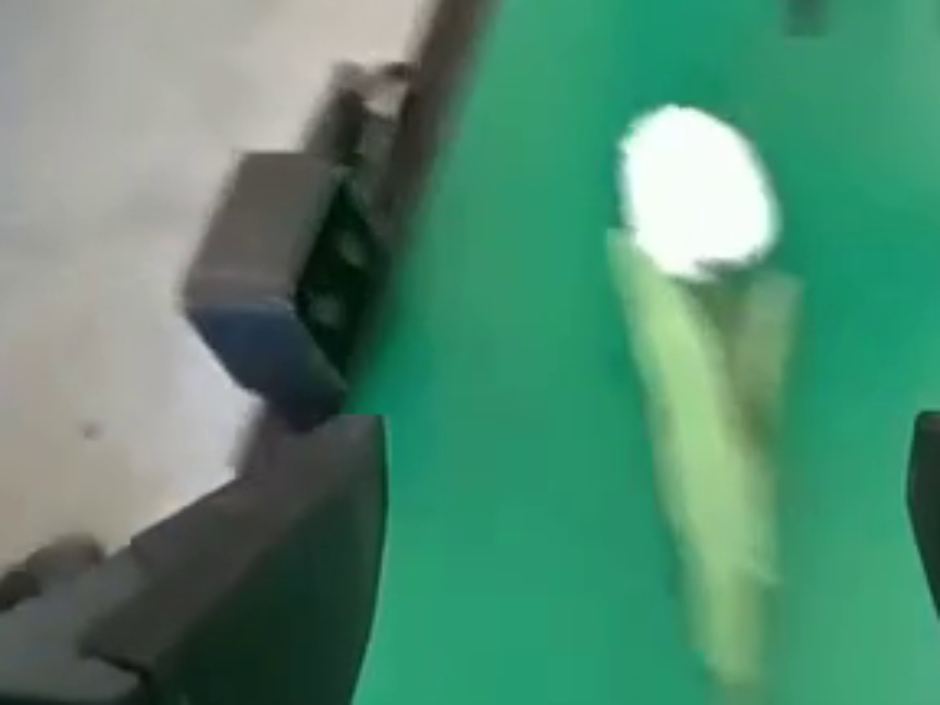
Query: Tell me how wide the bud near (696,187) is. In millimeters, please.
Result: 40 millimeters
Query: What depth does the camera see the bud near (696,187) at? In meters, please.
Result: 0.273 meters
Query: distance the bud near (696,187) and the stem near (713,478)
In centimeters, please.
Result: 7.5 centimeters
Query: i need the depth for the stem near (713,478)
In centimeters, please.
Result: 25.0 centimeters
